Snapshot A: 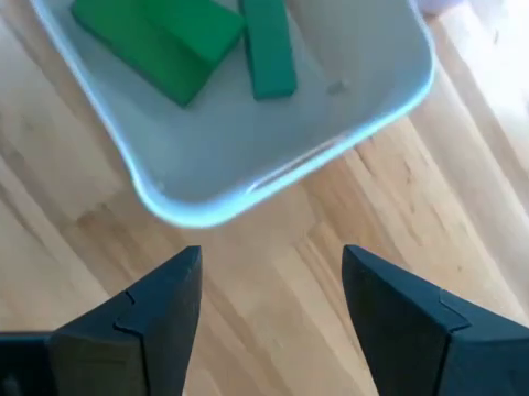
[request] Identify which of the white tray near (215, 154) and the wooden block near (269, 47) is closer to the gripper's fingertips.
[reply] The white tray
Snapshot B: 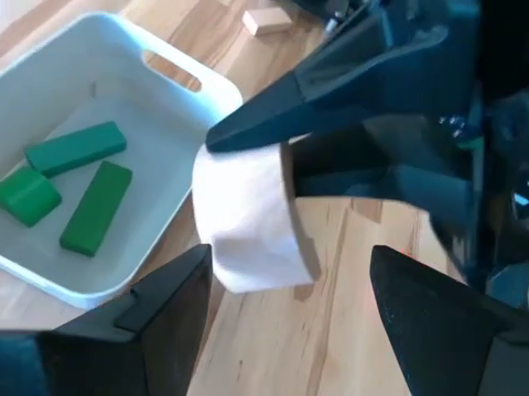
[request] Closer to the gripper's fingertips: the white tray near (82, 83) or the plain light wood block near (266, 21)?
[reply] The white tray
